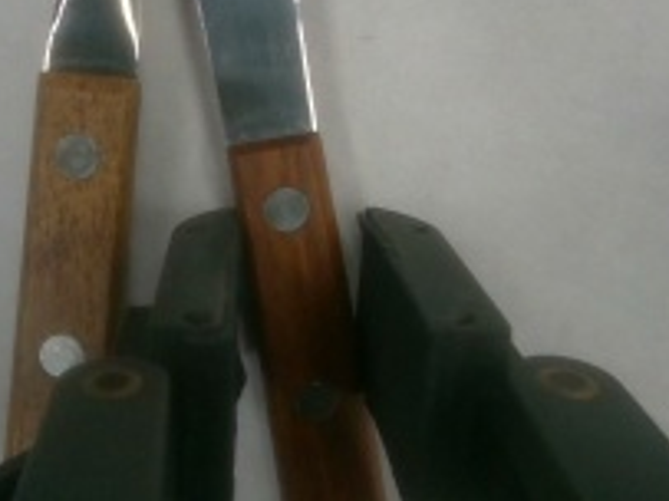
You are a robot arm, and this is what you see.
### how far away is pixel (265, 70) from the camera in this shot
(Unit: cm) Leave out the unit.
9.9

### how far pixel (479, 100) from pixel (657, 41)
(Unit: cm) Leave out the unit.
2.9

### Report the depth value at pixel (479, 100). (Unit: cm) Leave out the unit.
11.4

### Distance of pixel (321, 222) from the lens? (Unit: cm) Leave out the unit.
10.0

